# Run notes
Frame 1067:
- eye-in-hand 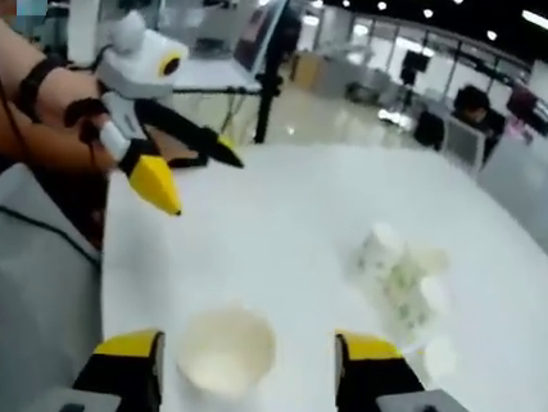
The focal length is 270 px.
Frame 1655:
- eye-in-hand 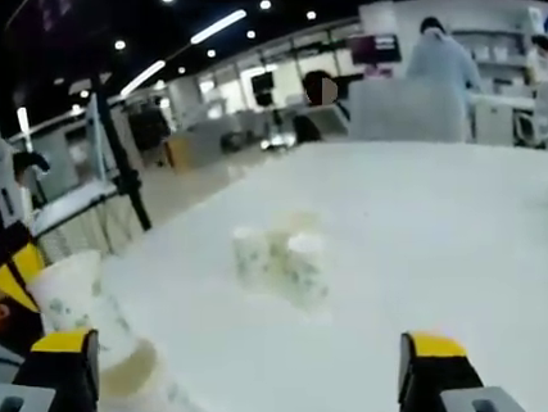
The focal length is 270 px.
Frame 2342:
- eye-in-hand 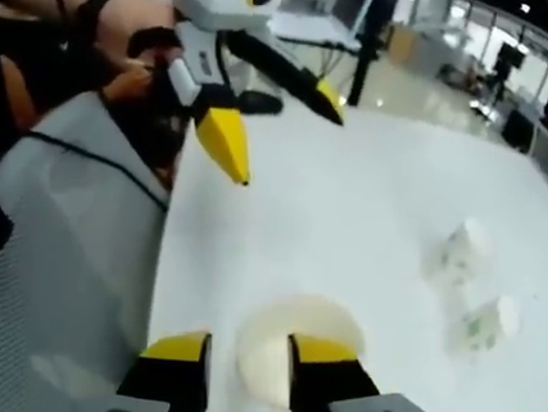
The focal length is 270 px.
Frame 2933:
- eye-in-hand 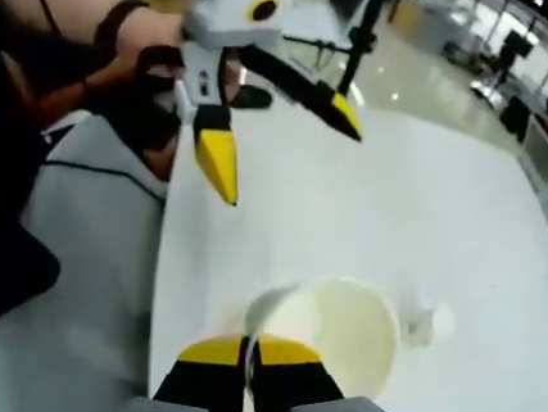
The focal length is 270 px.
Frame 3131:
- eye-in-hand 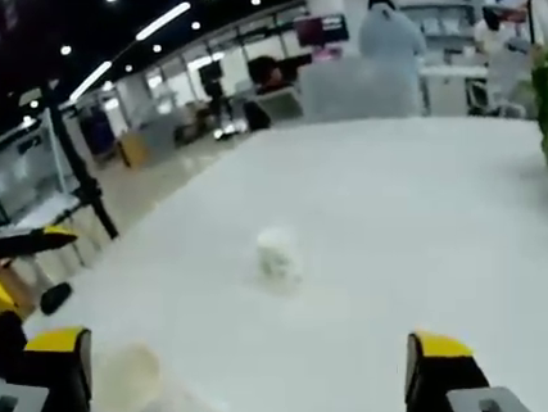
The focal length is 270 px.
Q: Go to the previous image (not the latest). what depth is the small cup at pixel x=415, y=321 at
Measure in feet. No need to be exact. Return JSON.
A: {"result_ft": 1}
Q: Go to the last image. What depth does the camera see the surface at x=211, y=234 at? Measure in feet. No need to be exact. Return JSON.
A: {"result_ft": 2}
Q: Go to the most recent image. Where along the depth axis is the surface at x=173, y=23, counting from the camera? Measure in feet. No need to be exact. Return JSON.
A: {"result_ft": 13}
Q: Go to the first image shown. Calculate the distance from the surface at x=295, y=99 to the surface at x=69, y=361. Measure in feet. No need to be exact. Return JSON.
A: {"result_ft": 15}
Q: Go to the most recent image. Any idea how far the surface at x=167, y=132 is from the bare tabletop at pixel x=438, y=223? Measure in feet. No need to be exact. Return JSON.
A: {"result_ft": 17}
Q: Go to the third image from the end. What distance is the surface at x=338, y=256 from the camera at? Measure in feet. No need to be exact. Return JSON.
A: {"result_ft": 1}
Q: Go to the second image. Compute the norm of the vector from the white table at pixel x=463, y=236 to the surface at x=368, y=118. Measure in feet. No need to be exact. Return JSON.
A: {"result_ft": 3}
